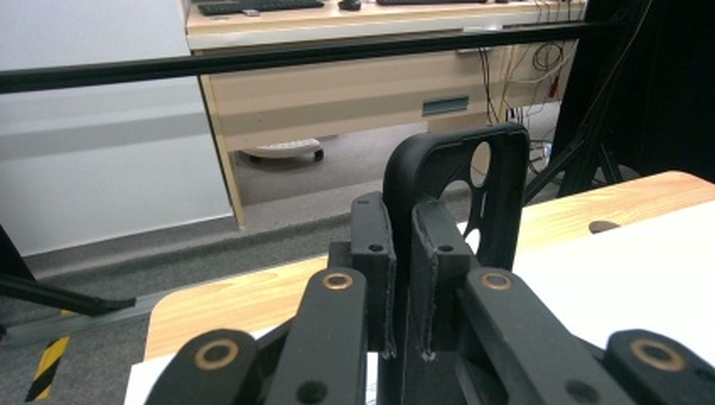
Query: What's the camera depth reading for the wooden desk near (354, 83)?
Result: Approx. 4.4 ft
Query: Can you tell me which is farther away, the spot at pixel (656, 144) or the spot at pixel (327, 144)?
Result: The spot at pixel (327, 144)
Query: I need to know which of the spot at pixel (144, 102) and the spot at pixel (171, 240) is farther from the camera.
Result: The spot at pixel (171, 240)
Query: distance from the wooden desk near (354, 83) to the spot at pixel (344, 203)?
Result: Approx. 1.7 ft
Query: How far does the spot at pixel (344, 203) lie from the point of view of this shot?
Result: Approx. 5.3 ft
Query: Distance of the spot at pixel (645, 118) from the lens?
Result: Approx. 4.4 ft
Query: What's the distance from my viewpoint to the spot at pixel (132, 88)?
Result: Approx. 3.5 ft
